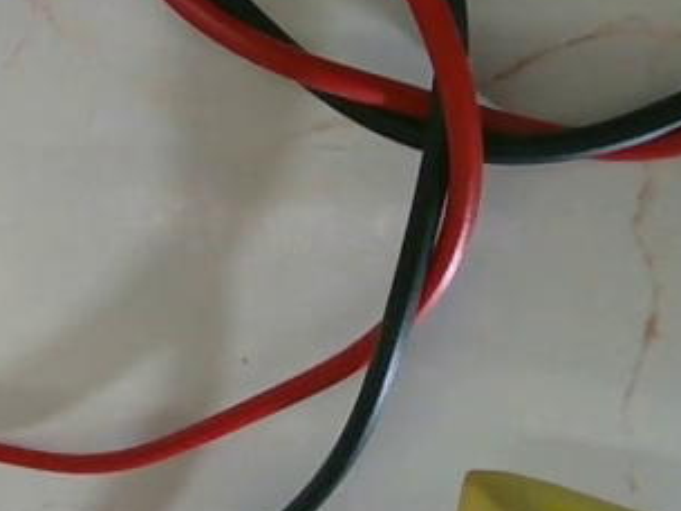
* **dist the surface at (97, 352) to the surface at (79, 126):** 37 millimetres.
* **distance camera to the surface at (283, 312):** 118 millimetres.
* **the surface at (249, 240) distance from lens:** 114 millimetres.
